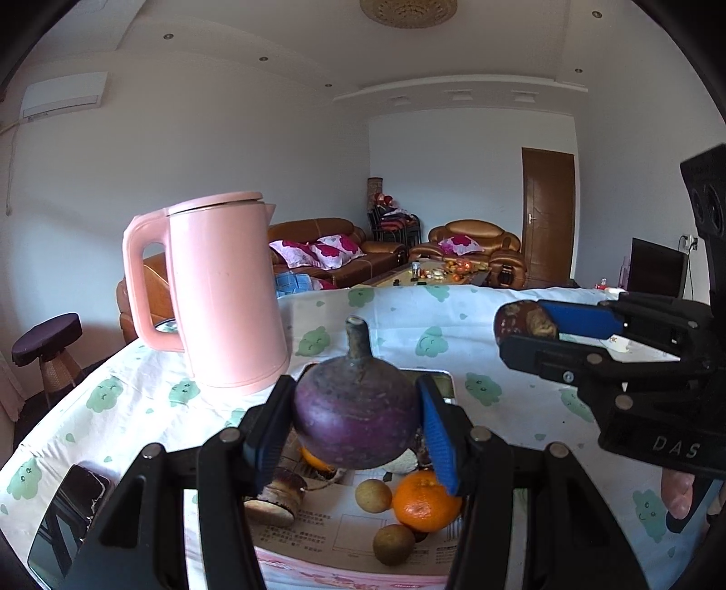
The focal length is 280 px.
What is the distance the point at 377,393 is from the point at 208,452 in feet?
0.192

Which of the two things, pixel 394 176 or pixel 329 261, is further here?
pixel 394 176

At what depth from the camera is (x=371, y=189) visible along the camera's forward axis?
451.2 centimetres

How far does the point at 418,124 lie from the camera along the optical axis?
148.71 inches

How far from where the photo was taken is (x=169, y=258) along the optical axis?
24.9cm

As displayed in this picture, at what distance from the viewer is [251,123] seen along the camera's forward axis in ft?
7.705

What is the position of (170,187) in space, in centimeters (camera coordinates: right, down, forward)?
(-159.0, -105.8, 183.0)

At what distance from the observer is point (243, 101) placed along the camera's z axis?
217.0 centimetres

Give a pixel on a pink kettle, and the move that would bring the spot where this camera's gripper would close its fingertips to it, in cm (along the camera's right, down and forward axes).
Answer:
[226,295], offset (-13.5, -5.0, 13.9)

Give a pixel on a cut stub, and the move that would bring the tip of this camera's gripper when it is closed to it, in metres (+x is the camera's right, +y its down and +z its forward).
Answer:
[274,494], offset (-0.051, 0.083, 0.012)

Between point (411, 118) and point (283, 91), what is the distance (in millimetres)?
2272

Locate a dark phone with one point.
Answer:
(63, 521)

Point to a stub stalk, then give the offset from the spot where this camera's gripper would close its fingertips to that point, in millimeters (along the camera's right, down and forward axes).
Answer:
(356, 417), offset (1, 1, -43)

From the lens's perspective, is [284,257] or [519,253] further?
[519,253]

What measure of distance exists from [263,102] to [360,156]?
2113mm

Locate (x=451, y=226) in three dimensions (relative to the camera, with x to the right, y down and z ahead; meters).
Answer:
(1.388, -1.221, 3.729)

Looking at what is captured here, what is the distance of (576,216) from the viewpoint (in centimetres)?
303.0

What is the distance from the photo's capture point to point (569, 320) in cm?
12.2

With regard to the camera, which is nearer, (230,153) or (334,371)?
(334,371)

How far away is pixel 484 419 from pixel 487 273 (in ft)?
7.120

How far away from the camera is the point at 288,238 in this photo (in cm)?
276.5
